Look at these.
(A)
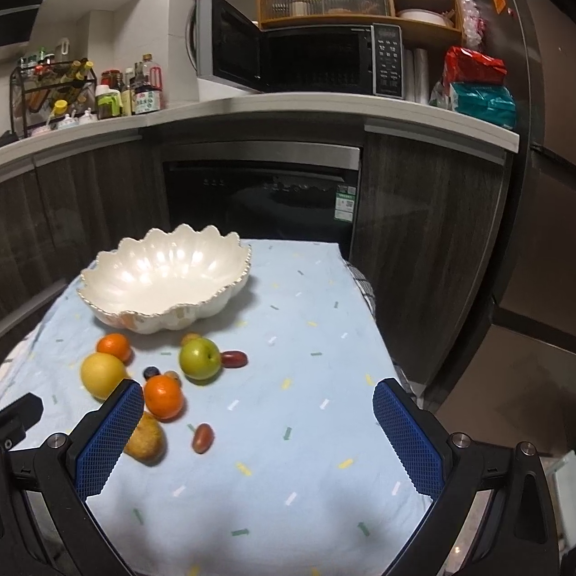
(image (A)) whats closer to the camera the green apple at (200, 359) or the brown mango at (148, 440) the brown mango
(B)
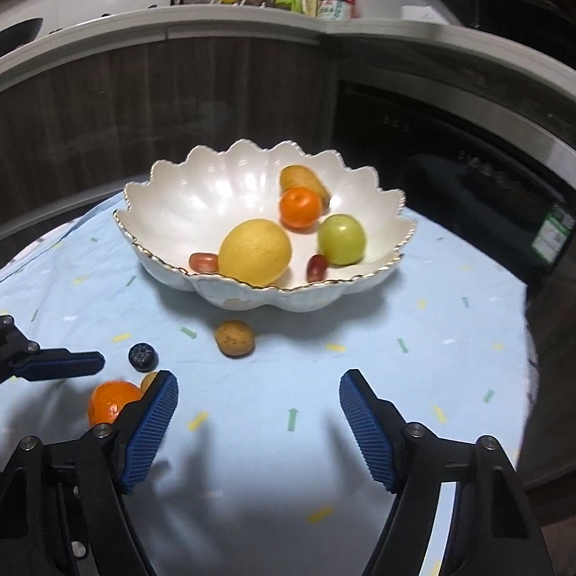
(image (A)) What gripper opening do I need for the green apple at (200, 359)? approx. 0.049 meters
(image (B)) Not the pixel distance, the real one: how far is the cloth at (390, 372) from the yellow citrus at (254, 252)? approx. 0.135 meters
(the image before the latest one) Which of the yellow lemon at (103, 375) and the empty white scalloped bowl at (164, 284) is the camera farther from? the empty white scalloped bowl
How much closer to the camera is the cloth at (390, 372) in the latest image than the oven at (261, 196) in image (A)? 0.484 meters
